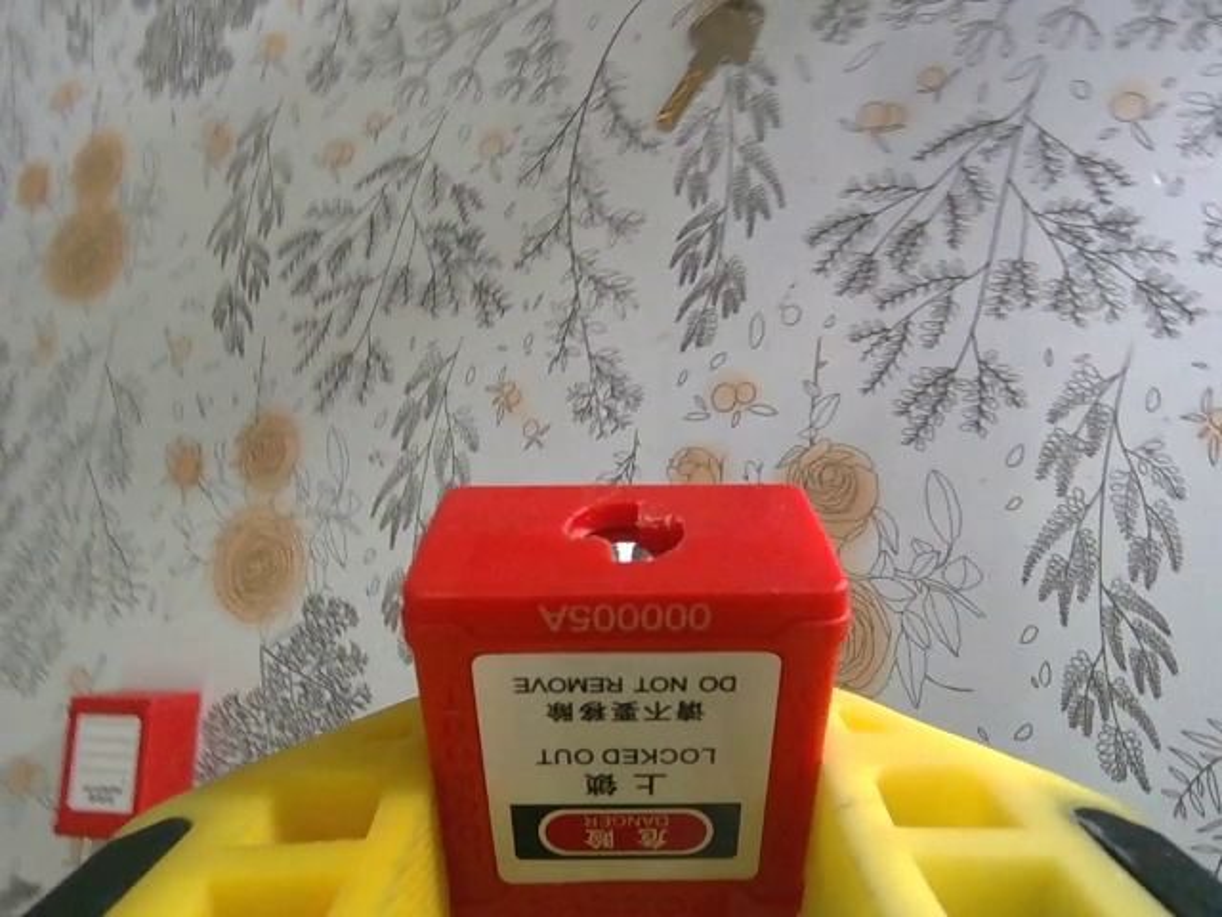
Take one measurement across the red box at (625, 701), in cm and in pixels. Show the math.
Real size ≈ 3.6 cm
Opposite edges: (421, 701), (829, 701)
Size in the image = 829 - 421 = 408 px
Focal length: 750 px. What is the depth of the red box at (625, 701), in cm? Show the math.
Distance from the camera = focal length × real size / size in the image = 750 × 3.6 / 408 = 6.6 cm
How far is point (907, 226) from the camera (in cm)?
22.3
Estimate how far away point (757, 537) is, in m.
0.07
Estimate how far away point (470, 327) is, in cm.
25.9
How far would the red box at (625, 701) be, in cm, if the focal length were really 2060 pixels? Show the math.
Distance from the camera = focal length × real size / size in the image = 2060 × 3.6 / 408 = 18.2 cm
